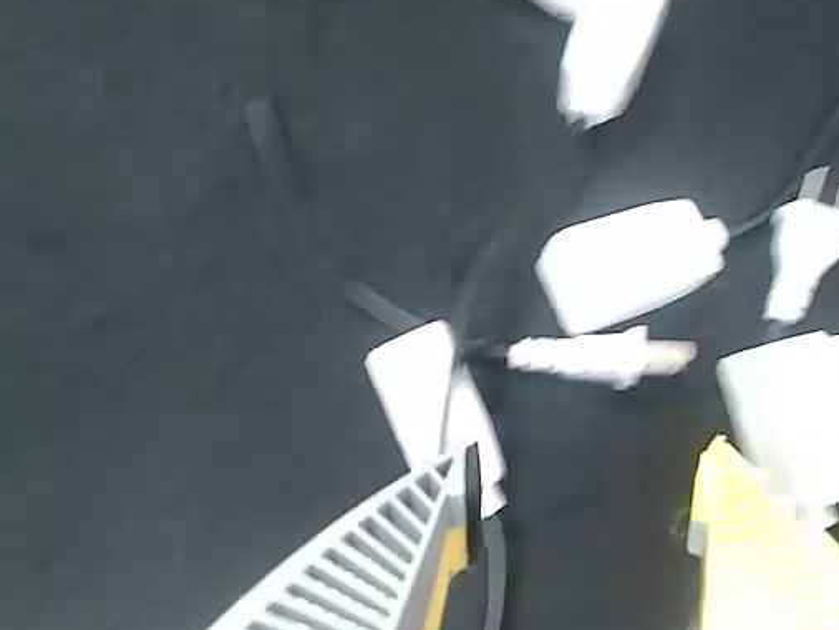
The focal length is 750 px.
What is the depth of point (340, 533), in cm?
10.1
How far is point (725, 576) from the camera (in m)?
0.10
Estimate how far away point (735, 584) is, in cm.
9.4
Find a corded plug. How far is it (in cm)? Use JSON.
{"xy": [816, 229], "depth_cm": 25.1}
